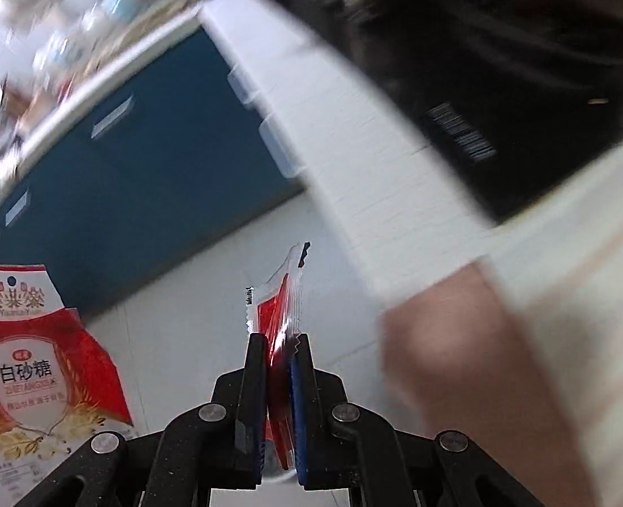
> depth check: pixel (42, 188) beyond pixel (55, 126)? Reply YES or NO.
YES.
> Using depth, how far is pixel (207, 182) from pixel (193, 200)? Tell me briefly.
About 3.3 inches apart.
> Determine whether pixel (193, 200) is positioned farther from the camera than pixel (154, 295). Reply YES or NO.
NO.
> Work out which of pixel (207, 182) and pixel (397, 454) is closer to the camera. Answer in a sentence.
The closer one is pixel (397, 454).
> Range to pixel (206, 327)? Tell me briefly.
Roughly 45.7 inches.
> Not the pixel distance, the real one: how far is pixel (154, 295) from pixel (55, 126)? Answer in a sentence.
My estimate is 32.2 inches.
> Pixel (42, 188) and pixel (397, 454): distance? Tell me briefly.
Looks like 40.6 inches.
